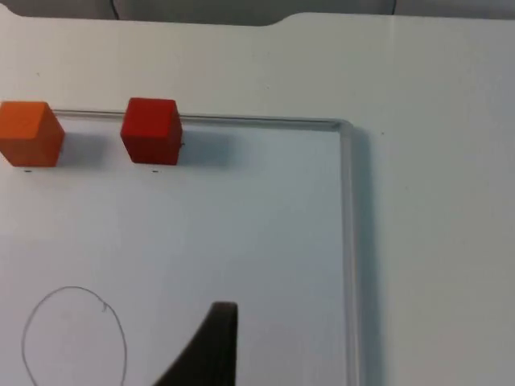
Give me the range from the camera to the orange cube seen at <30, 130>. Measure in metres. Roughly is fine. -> About 0.50 m
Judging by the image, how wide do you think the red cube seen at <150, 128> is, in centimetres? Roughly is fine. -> About 6 cm
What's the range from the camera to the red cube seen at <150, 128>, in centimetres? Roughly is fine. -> About 49 cm
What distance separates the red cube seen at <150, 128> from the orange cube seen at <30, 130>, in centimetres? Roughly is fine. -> About 12 cm
